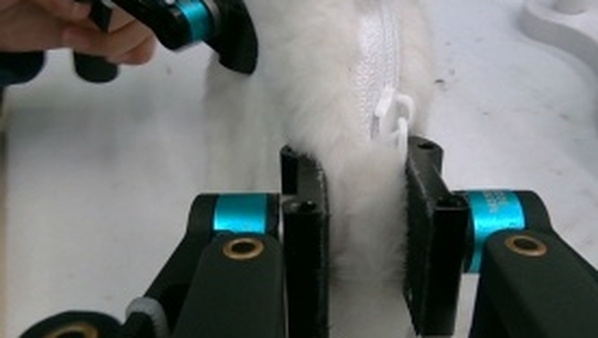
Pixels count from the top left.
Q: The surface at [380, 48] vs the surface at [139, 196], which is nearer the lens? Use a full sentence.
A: When the surface at [380, 48] and the surface at [139, 196] are compared by distance to the camera, the closer is the surface at [380, 48].
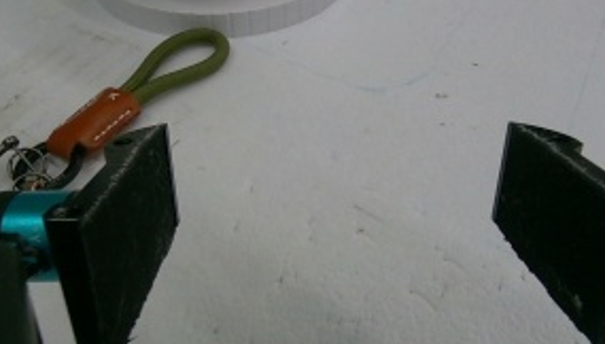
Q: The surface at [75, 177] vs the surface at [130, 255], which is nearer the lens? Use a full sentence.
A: When the surface at [75, 177] and the surface at [130, 255] are compared by distance to the camera, the closer is the surface at [130, 255].
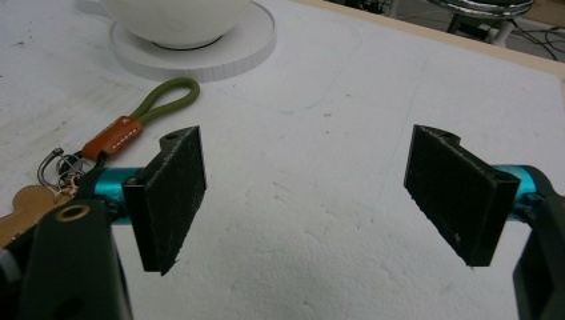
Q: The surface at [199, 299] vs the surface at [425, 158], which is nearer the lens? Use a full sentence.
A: When the surface at [199, 299] and the surface at [425, 158] are compared by distance to the camera, the closer is the surface at [425, 158].
